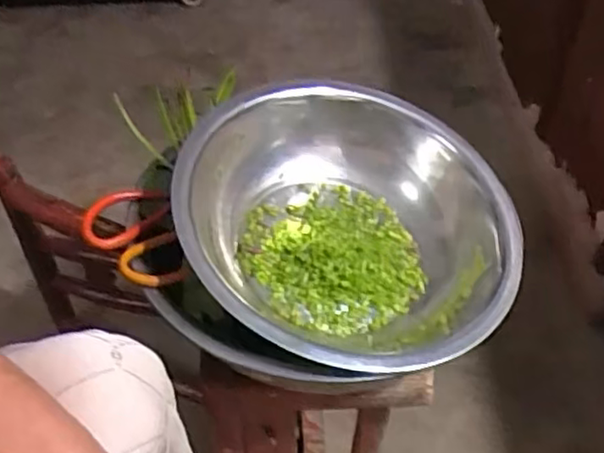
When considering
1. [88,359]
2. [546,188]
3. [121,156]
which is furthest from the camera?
[121,156]

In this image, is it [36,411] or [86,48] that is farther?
[86,48]

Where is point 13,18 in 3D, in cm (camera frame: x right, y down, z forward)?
(-65.2, -47.0, 144.7)

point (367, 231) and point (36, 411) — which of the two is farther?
point (367, 231)

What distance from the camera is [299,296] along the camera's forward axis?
0.57 meters

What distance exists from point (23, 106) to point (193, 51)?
1.261ft

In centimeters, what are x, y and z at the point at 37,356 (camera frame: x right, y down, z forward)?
(-16.5, 8.1, 40.6)

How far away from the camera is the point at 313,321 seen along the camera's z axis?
22.31 inches

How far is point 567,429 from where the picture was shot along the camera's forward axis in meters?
0.88

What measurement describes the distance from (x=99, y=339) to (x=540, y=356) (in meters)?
0.70

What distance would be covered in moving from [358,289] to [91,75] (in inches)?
40.90

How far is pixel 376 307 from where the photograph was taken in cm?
58.5

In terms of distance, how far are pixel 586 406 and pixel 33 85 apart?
122.6 cm

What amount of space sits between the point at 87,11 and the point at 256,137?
1.05 meters

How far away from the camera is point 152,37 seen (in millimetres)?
1445

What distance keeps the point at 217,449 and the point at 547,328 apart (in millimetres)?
538

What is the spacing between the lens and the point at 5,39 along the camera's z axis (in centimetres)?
144.7

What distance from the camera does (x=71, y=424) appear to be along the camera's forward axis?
0.34m

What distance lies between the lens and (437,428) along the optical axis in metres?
0.88

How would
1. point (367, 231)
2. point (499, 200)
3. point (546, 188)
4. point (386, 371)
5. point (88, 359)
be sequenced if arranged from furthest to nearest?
1. point (546, 188)
2. point (367, 231)
3. point (499, 200)
4. point (386, 371)
5. point (88, 359)

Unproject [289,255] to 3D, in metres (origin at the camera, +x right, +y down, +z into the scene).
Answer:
(-0.011, 0.026, 0.584)

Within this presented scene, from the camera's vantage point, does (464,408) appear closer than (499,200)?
No

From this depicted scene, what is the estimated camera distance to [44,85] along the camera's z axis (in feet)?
4.59
